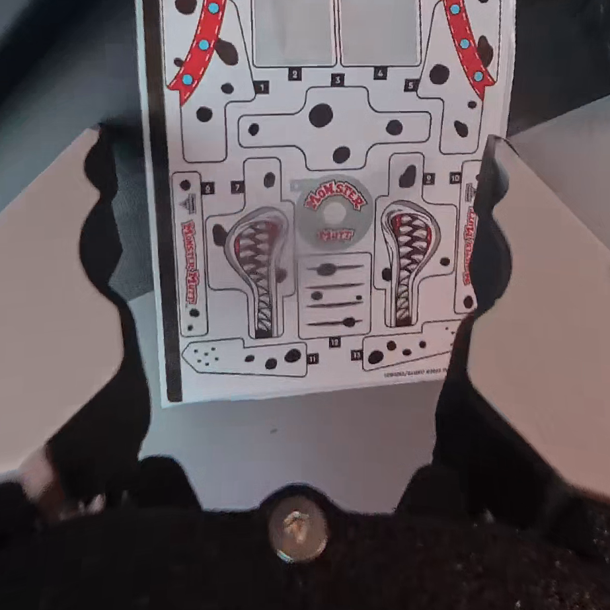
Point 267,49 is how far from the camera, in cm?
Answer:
around 13.5 cm
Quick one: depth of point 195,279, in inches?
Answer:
around 6.3 in
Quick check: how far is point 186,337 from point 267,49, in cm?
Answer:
around 8.8 cm
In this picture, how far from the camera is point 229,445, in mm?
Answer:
around 184 mm
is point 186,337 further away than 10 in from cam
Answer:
no
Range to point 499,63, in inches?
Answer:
around 5.7 in
